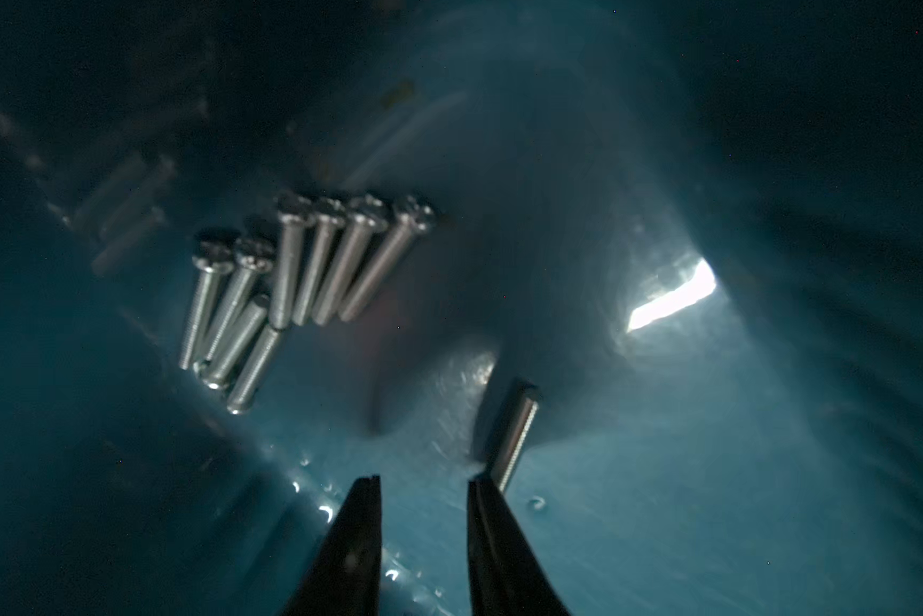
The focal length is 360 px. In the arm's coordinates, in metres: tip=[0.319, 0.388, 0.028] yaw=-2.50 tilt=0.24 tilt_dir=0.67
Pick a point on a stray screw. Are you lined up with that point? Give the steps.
Stray screw: pixel (516, 435)
Where the gripper would land: (451, 450)
Offset right in the image ≈ 0.018 m
Offset up in the image ≈ 0.009 m
Image right, in the arm's axes = (cos(yaw), sin(yaw)) = (cos(-2.50), sin(-2.50)) = (-0.801, -0.598)
Image up, in the arm's axes = (-sin(yaw), cos(yaw)) = (0.598, -0.801)
Move = offset right · image right + offset up · image up = 0.018 · (-0.801, -0.598) + 0.009 · (0.598, -0.801) = (-0.009, -0.018) m
Goal = tip + move = (0.319, 0.388) + (-0.009, -0.018) = (0.310, 0.370) m
Distance to move = √((-0.009)² + (-0.018)²) = 0.02012 m
Lined up (within 0.02 m)? 0.02012 ≥ 0.02, so no
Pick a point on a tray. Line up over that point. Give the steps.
Tray: pixel (657, 501)
Where the gripper would land: (451, 450)
Offset right in the image ≈ 0.059 m
Offset up in the image ≈ -0.006 m
Image right, in the arm's axes = (cos(yaw), sin(yaw)) = (cos(-2.50), sin(-2.50)) = (-0.801, -0.598)
Image up, in the arm's axes = (-sin(yaw), cos(yaw)) = (0.598, -0.801)
Move = offset right · image right + offset up · image up = 0.059 · (-0.801, -0.598) + (-0.006) · (0.598, -0.801) = (-0.051, -0.030) m
Goal = tip + move = (0.319, 0.388) + (-0.051, -0.030) = (0.268, 0.358) m
Distance to move = √((-0.051)² + (-0.030)²) = 0.059 m
Already lined up (within 0.02 m)? 0.059 ≥ 0.02, so no
